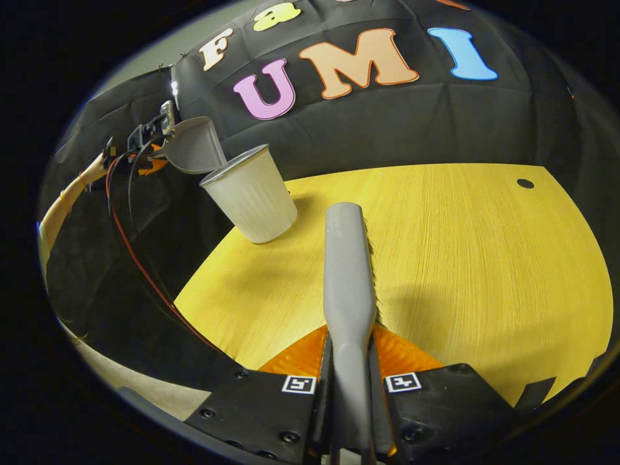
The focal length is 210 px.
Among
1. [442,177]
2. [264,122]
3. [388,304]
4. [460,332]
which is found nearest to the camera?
[460,332]

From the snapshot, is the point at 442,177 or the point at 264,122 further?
the point at 264,122

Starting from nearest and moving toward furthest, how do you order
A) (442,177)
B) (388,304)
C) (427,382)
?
(427,382)
(388,304)
(442,177)

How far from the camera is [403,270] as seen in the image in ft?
1.069

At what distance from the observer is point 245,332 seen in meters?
0.344

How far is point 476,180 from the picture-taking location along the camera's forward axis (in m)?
0.427

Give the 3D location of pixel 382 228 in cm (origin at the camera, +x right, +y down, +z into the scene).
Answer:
(16.1, -0.9, 43.7)

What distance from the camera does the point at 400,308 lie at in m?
0.271

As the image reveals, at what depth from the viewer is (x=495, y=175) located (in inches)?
16.01

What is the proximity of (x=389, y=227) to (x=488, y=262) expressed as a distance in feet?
0.766

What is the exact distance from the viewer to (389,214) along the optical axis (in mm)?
469

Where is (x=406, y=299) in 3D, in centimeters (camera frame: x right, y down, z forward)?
(14.6, 12.0, 27.7)

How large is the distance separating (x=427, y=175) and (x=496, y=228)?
1.071 ft

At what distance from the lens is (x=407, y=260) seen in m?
0.338

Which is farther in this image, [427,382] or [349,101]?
[349,101]

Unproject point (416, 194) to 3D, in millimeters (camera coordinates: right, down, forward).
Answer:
(280, -117, 486)

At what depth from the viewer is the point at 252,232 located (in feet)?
1.808

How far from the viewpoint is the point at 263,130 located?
0.779m

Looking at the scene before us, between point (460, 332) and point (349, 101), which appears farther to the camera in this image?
point (349, 101)

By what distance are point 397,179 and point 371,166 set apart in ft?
0.516

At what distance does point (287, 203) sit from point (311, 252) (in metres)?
0.190

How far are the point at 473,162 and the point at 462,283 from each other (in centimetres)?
54.3

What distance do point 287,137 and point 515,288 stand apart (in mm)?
893
